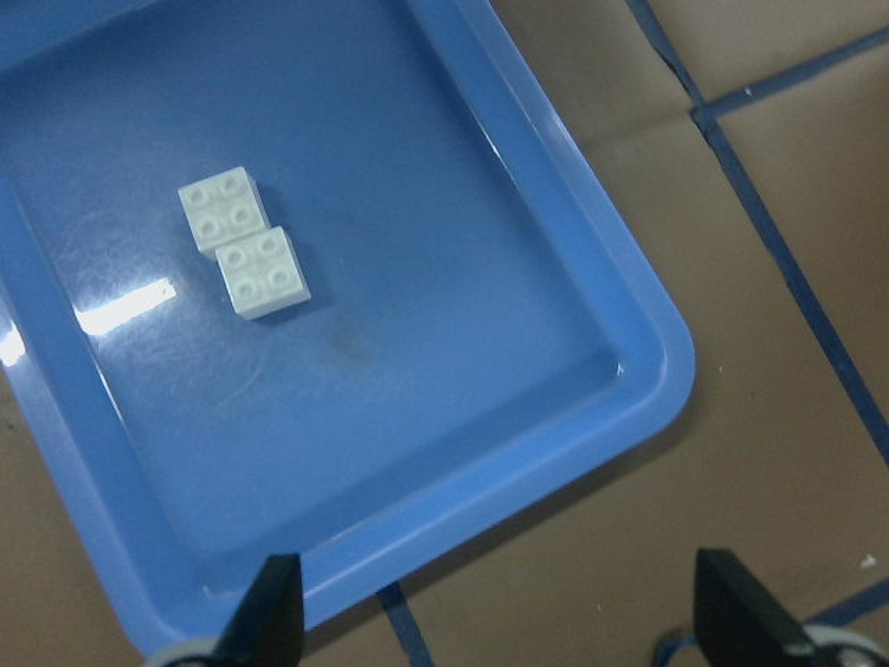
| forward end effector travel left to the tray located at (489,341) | 15 cm. |
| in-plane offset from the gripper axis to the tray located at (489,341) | Right by 1 cm and up by 4 cm. |
